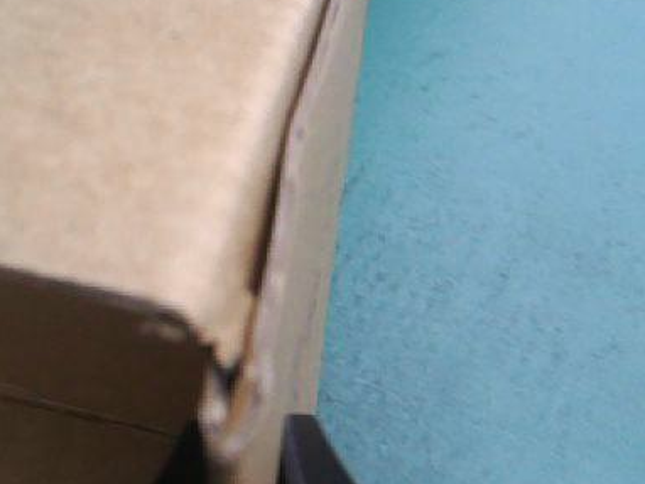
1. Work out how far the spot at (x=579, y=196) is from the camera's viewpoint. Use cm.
39.0 cm
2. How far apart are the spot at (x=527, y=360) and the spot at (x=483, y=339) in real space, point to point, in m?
0.019 m
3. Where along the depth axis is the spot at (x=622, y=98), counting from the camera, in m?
0.414 m
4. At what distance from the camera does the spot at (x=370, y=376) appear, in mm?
347 mm
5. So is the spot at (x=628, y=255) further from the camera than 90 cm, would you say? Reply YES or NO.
NO
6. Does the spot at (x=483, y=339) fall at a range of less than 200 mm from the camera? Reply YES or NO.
NO
